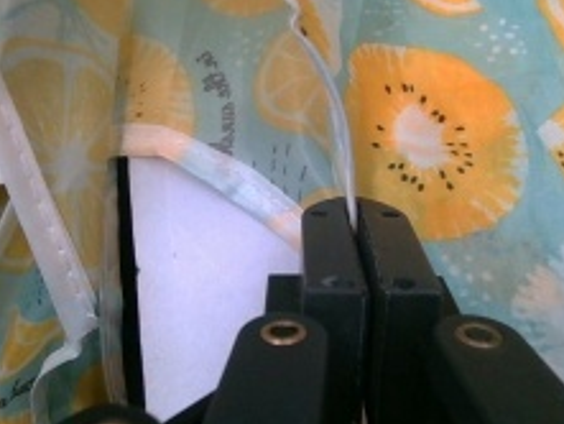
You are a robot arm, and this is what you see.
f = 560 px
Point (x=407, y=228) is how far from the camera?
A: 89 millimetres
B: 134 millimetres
A
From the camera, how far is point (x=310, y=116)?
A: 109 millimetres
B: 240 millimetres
A
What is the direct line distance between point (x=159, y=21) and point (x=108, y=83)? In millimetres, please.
18 millimetres
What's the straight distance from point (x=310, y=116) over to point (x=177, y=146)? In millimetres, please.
27 millimetres
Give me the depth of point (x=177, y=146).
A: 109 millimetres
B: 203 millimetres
A
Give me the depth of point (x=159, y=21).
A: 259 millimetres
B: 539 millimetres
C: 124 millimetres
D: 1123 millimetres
C
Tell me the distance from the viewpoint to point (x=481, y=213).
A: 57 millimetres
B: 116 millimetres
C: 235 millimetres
B
